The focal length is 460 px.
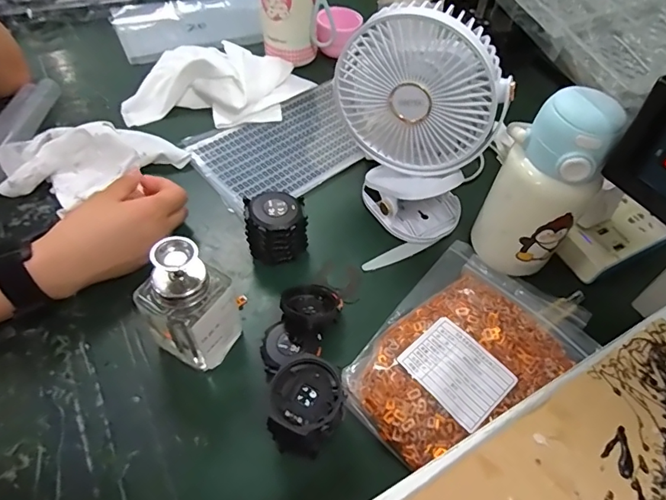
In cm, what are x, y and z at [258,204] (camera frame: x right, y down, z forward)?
(-6.6, -4.1, 41.8)

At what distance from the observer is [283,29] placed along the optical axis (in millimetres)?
601

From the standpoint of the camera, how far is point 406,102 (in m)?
0.399

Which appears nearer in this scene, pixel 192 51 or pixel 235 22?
pixel 192 51

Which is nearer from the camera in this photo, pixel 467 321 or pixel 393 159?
pixel 467 321

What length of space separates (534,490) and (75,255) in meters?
0.350

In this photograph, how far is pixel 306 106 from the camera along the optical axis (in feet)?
1.882

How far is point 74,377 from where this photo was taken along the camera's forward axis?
14.66 inches

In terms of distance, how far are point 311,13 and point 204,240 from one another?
1.102 ft

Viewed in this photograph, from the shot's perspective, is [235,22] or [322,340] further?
[235,22]

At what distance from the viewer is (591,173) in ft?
1.110

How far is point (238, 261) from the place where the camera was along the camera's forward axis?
0.449 m

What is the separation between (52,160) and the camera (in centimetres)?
47.3

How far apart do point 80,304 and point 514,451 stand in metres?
0.362

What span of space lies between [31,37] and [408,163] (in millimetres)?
550

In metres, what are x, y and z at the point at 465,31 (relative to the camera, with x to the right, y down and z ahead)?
(0.107, -0.176, 0.364)

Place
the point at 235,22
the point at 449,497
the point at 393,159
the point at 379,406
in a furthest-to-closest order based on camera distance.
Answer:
the point at 235,22 > the point at 393,159 > the point at 379,406 > the point at 449,497

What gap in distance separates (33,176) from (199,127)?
0.589ft

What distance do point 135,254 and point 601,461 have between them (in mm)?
364

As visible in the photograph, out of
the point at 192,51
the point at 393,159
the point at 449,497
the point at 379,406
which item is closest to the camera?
the point at 449,497

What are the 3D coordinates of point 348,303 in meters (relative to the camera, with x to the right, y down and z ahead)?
(0.016, 0.049, 0.424)

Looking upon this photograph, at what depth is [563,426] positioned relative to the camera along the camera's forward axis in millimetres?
213

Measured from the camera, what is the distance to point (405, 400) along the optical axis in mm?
353
